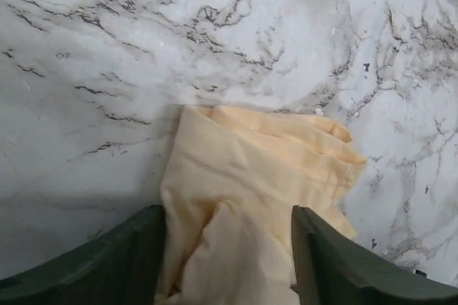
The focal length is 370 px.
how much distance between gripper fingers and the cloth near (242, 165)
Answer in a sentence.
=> That's about 0.022 m.
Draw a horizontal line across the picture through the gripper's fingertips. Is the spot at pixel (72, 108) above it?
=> Yes.
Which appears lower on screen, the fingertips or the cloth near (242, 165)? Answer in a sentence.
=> The fingertips are lower in the image.
